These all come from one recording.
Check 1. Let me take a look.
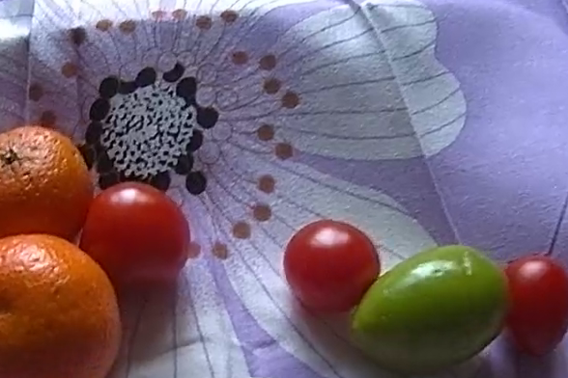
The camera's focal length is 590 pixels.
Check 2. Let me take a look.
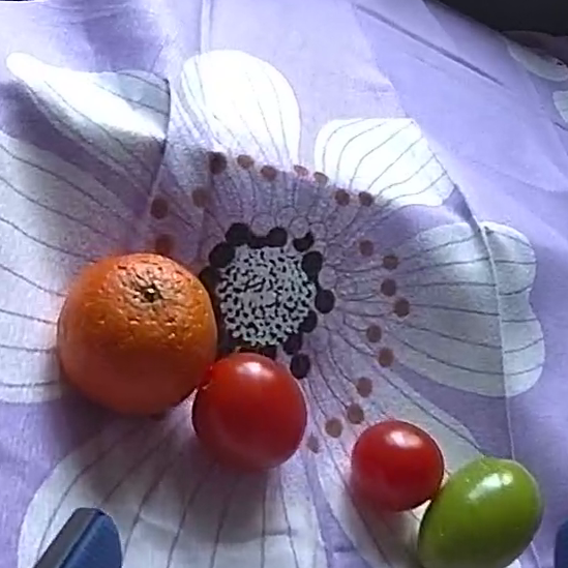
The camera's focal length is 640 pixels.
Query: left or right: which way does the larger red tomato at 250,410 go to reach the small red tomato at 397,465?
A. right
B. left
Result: A
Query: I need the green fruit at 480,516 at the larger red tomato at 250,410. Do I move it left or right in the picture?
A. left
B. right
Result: A
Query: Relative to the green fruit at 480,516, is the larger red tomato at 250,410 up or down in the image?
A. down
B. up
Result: B
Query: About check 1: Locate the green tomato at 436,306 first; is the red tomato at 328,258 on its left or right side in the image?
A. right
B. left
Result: B
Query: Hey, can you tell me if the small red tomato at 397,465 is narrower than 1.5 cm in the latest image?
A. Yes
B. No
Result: B
